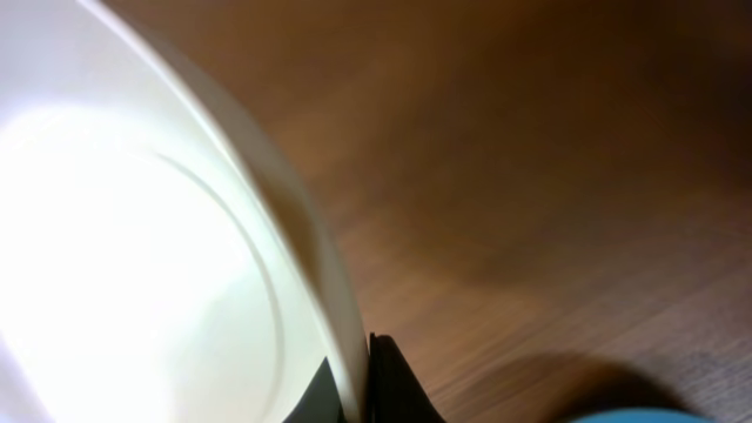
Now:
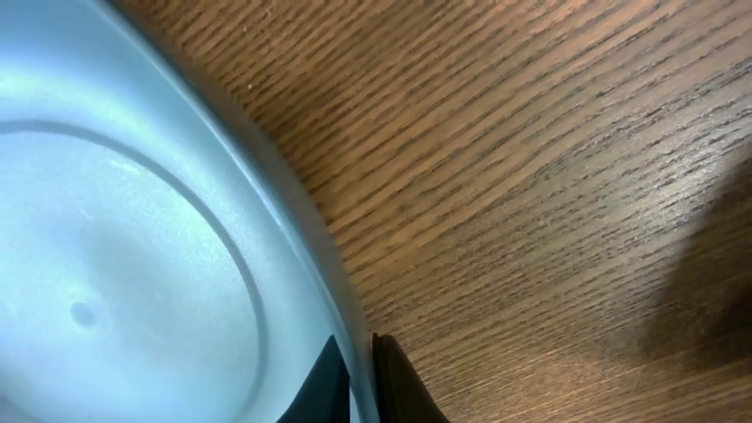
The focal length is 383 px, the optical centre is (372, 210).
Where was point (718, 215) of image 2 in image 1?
out of view
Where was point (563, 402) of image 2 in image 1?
out of view
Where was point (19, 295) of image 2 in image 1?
out of view
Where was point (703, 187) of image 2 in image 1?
out of view
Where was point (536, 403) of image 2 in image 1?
out of view
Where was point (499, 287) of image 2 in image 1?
out of view
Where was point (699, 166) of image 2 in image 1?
out of view
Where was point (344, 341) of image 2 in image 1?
on the gripper
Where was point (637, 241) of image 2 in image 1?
out of view
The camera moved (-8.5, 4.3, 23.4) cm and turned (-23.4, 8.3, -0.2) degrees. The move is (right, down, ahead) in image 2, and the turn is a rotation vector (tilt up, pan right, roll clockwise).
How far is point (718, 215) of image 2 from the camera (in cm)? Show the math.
In image 1: out of view, so can't triangulate
Estimated depth ≈ 9.0 cm
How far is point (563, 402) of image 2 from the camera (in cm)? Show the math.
In image 1: out of view, so can't triangulate
Estimated depth ≈ 11.1 cm
